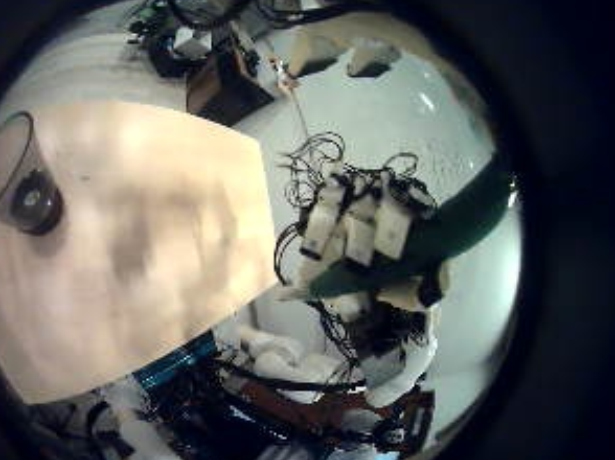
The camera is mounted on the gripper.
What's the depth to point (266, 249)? 73.3 cm.
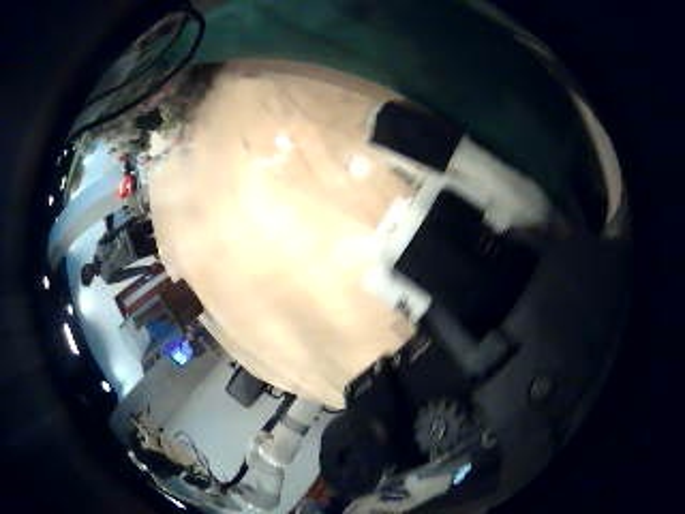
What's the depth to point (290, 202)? 9.0 cm.
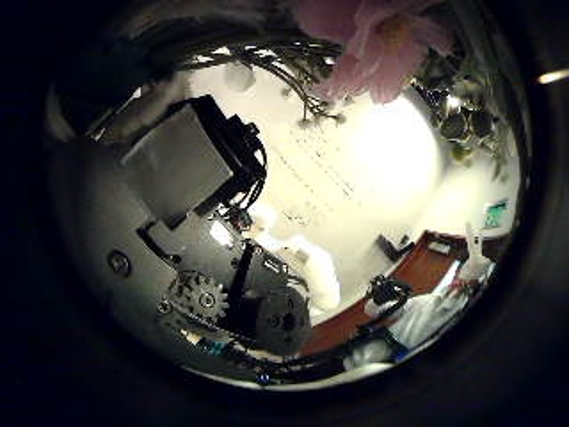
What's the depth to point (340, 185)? 115.0 cm.
